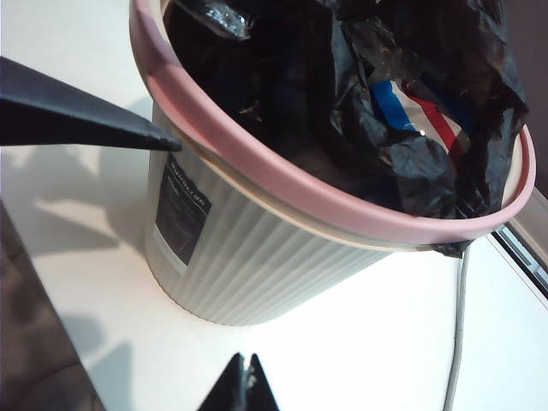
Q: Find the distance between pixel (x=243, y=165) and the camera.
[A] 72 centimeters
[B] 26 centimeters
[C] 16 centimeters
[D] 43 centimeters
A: C
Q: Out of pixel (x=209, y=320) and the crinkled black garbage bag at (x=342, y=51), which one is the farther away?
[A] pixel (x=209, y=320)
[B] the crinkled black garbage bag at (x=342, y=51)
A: A
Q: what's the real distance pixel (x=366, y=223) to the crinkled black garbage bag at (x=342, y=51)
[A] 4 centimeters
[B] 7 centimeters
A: B
